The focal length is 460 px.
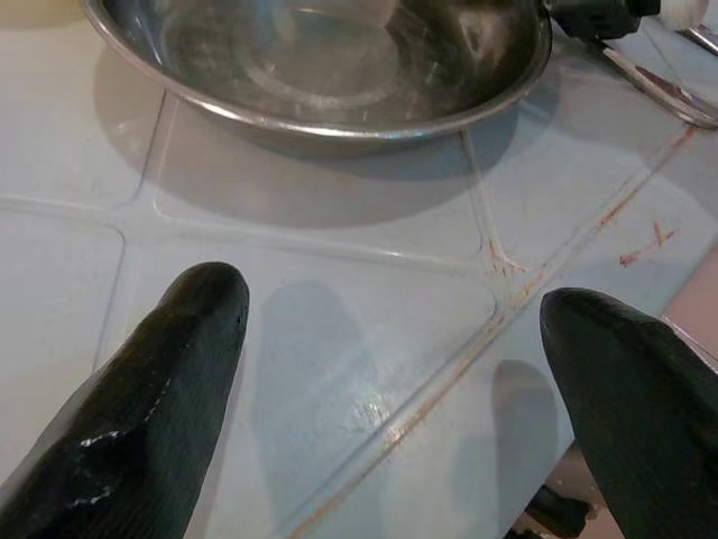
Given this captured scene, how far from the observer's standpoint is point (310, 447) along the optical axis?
104mm

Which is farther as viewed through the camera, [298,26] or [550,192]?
[298,26]

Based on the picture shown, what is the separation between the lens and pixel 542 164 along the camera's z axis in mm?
161

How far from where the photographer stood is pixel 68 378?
0.343 ft

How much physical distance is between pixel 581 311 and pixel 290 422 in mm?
68

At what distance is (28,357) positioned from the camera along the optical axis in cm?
10.7

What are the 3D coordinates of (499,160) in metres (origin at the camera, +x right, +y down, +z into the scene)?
(0.050, -0.038, 0.160)

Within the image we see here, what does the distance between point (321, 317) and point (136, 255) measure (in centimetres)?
5.4

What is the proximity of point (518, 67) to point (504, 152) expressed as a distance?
3.8cm

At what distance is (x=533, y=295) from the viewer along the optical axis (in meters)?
0.132

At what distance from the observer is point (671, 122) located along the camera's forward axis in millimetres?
180

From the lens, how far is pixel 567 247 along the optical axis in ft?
0.470

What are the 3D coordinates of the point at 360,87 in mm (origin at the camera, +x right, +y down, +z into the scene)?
(0, -71, 178)

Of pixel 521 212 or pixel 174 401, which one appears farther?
pixel 521 212

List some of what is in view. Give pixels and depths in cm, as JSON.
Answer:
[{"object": "plate", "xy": [338, 67], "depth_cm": 18.2}]

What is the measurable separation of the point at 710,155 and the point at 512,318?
0.382 feet

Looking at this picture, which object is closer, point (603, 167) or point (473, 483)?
point (473, 483)

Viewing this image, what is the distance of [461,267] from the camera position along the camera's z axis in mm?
135
